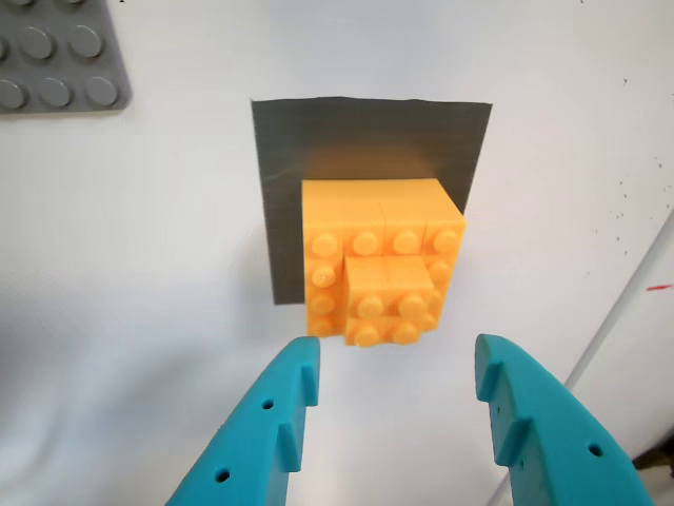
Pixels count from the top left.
**How far is the spot at <356, 307> away from the spot at <429, 217>, in cm?**
2 centimetres.

**Camera-to-spot at <384, 309> range, in cm?**
7 centimetres.

**From the camera's point of view, is the spot at <429, 217> more than 10 centimetres away?**
No.

**How far into the scene is the spot at <428, 226>, counting from the camera, in cm?**
7 centimetres.

